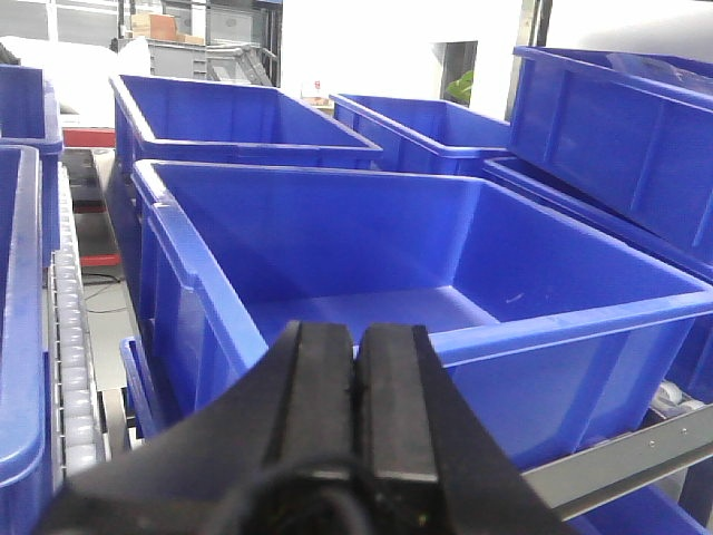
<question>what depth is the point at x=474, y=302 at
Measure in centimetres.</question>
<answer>77.2 cm</answer>
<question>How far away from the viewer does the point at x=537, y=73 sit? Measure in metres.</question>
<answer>0.860 m</answer>
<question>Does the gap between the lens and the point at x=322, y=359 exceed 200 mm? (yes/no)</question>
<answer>No</answer>
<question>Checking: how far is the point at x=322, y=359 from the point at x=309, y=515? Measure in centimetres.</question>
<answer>3.9 cm</answer>
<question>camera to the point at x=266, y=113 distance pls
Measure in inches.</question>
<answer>46.2 in</answer>
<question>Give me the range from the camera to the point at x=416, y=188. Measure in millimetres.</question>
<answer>726 mm</answer>
